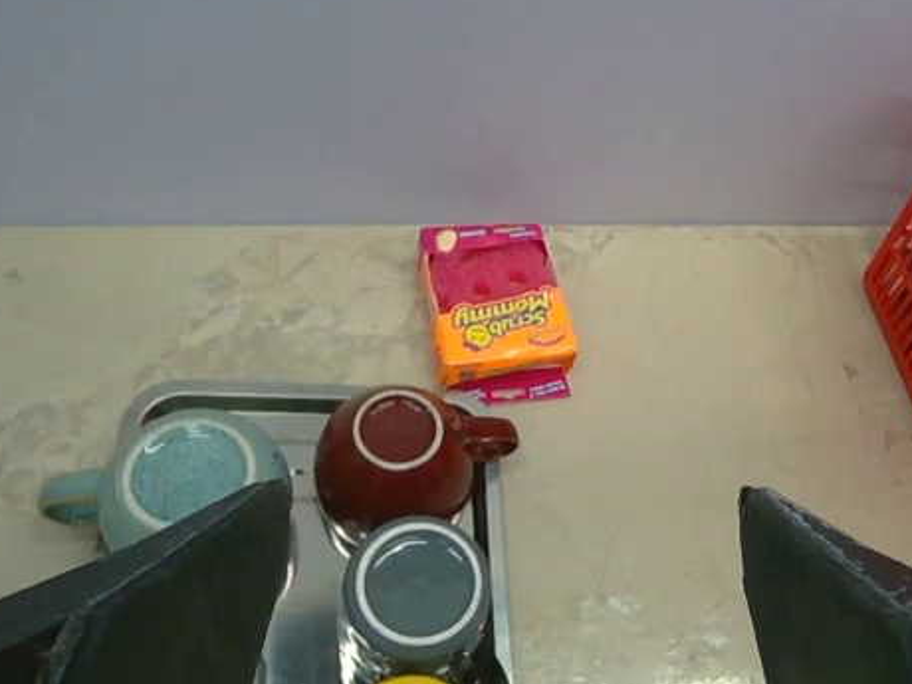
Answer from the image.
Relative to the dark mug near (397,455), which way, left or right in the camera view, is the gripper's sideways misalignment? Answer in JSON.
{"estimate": "right"}
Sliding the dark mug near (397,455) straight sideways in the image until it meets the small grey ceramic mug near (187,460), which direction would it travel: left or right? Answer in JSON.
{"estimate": "left"}
